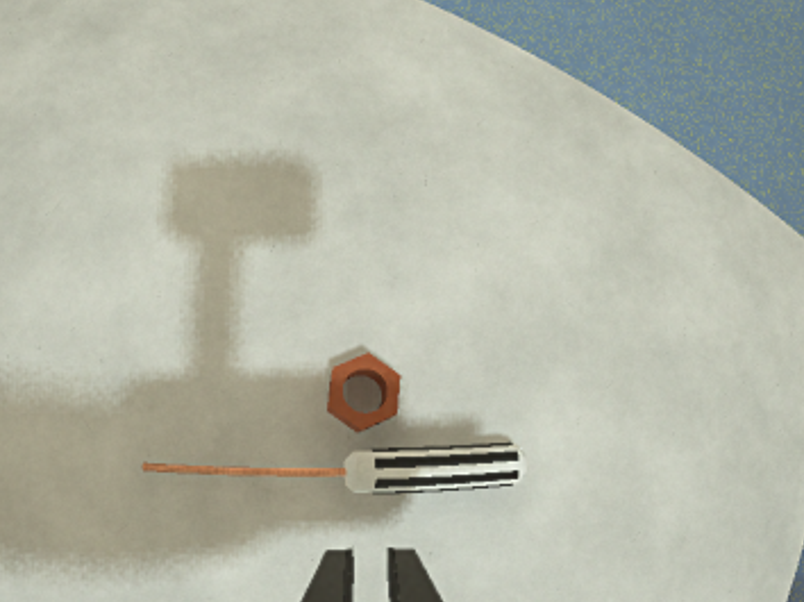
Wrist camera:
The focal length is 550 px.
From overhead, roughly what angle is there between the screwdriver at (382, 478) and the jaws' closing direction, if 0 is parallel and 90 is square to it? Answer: 0 deg
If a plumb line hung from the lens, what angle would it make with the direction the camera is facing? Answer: 22 deg
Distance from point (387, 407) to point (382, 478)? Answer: 0.026 metres
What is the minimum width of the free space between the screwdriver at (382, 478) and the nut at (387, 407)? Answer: 0.007 metres
